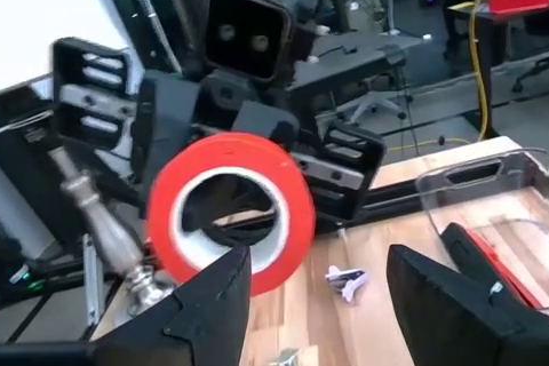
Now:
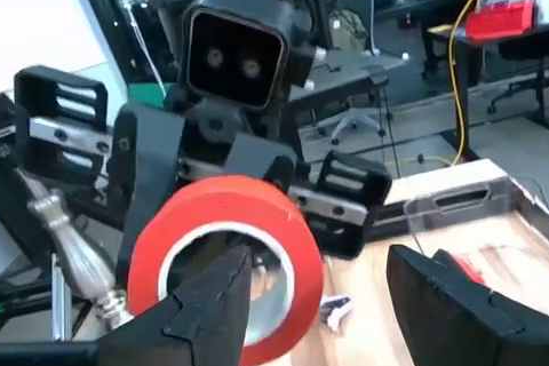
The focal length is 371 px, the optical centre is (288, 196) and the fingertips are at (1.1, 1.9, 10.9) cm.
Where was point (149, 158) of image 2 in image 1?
[166, 119]
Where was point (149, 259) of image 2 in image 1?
[164, 199]
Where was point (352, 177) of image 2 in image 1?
[352, 147]
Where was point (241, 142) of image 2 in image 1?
[248, 108]
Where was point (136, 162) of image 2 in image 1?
[155, 122]
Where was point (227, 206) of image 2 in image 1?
[231, 152]
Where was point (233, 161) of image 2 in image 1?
[240, 125]
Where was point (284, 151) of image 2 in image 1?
[286, 118]
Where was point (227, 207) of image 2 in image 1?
[231, 153]
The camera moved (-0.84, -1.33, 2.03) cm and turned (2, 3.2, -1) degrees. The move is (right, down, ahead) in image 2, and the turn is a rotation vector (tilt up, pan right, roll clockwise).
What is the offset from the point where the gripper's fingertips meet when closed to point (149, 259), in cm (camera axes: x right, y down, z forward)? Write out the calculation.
Match in image 1: (164, 199)
Lens distortion: small
Corrected for the turn = (164, 199) rotated by (-2, -3.2, 1) degrees = (140, 210)
Parallax in y = 210 - 259 = -49 px
Pixels from centre = 210 - 196 = 14 px
Depth = (focal length * move down - pixels from centre * move ahead) / parallax = (371 * (-1.33) - 14 * 2.03) / (-49) = (-493.43 - 28.42) / (-49) = -521.85 / (-49) = 10.7 cm
Right of the camera = (x - centre x) * depth / focal length = (149 - 288) * 10.7 / 371 = -4.0 cm
Down from the camera = (y - centre y) * depth / focal length = (259 - 196) * 10.7 / 371 = 1.8 cm
From the fingertips = (right, down, depth) - fingertips = (-4.0, 1.8, 10.7) - (1.1, 1.9, 10.9) = (-5.1, -0.1, -0.2) cm
Between the fingers? no
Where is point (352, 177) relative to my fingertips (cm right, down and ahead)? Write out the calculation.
Match in image 1: (352, 147)
Lens distortion: small
Corrected for the turn = (352, 147) rotated by (-2, -3.2, 1) degrees = (331, 161)
Parallax in x = 331 - 352 = -21 px
Pixels from centre = 331 - 288 = 43 px
Depth = (focal length * move right - pixels from centre * move ahead) / parallax = (371 * (-0.84) - 43 * 2.03) / (-21) = (-311.64 - 87.29) / (-21) = -398.93 / (-21) = 19.0 cm
Right of the camera = (x - centre x) * depth / focal length = (352 - 288) * 19.0 / 371 = 3.3 cm
Down from the camera = (y - centre y) * depth / focal length = (177 - 196) * 19.0 / 371 = -1.0 cm
From the fingertips = (right, down, depth) - fingertips = (3.3, -1.0, 19.0) - (1.1, 1.9, 10.9) = (2.2, -2.9, 8.1) cm
Between the fingers? no
